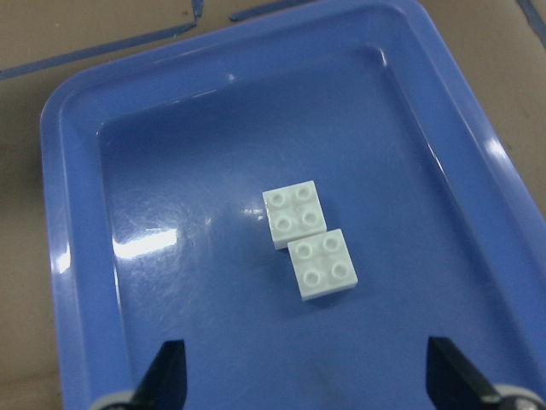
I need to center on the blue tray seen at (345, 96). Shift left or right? Right.
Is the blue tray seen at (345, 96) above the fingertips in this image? Yes.
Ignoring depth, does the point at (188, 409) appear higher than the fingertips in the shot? No.
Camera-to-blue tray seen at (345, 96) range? 27.8 centimetres.
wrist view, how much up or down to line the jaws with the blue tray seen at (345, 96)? 12.4 centimetres up.
